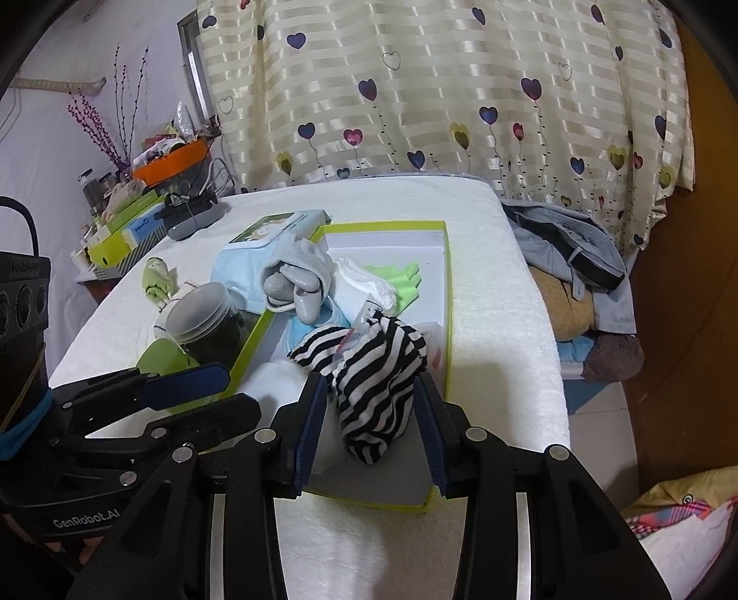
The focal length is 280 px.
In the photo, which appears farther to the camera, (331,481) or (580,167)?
(580,167)

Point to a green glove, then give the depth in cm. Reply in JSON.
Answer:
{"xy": [406, 282], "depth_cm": 26.8}

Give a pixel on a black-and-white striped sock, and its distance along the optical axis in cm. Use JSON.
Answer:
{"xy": [378, 383], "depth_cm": 14.3}

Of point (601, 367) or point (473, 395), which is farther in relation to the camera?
point (601, 367)

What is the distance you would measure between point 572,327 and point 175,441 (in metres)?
0.630

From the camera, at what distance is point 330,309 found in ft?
0.709

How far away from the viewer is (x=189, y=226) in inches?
20.34

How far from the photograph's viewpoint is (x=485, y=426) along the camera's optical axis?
16.6cm

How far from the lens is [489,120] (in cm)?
51.5

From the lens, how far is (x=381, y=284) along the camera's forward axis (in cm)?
23.2

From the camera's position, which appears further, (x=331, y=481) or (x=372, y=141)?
(x=372, y=141)

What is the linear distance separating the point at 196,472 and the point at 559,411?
8.34 inches

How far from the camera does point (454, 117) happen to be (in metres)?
0.566

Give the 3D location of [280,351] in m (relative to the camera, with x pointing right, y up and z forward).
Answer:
(-0.076, -0.037, 0.238)

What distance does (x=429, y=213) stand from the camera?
1.290 ft

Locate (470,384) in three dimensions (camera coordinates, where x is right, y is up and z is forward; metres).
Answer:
(0.075, -0.054, 0.192)

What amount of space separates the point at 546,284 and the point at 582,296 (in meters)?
0.087

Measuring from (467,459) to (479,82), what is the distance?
0.732 m

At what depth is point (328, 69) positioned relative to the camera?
20.70 inches
